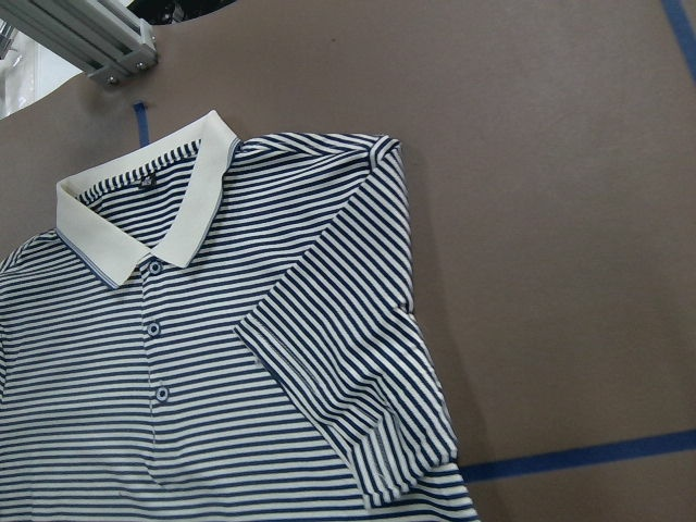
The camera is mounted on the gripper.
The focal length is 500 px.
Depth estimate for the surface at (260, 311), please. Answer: 35.9 centimeters
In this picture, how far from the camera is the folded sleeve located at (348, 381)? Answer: 32.0 centimeters
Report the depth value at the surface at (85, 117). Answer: 47.1 centimeters
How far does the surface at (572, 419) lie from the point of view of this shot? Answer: 28.5 centimeters
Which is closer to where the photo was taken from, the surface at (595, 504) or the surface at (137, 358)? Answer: The surface at (595, 504)
